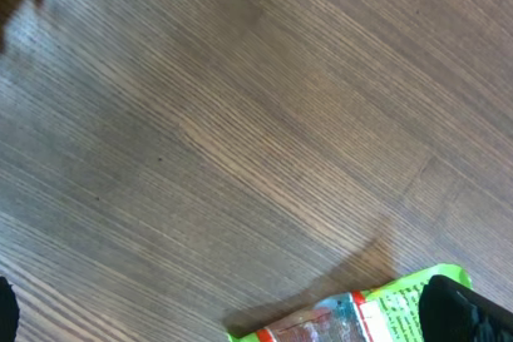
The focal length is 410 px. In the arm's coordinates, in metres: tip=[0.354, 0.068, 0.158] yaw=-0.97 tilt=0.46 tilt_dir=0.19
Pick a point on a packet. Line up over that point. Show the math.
Packet: pixel (351, 337)
Where the gripper would land: (167, 198)
Gap right in the image: about 0.121 m
Gap up in the image: about -0.093 m
Image right, in the arm's axes = (cos(yaw), sin(yaw)) = (cos(-0.97), sin(-0.97)) = (0.565, -0.825)
Image up, in the arm's axes = (-sin(yaw), cos(yaw)) = (0.825, 0.565)
Move = gap right * image right + gap up * image up = 0.121 * (0.565, -0.825) + (-0.093) * (0.825, 0.565) = (-0.008, -0.152) m
Goal = tip + move = (0.354, 0.068) + (-0.008, -0.152) = (0.346, -0.084) m
Length of the move = sqrt((-0.008)^2 + (-0.152)^2) = 0.152 m
Lined up before moving (within 0.02 m)? 0.152 >= 0.02, so no
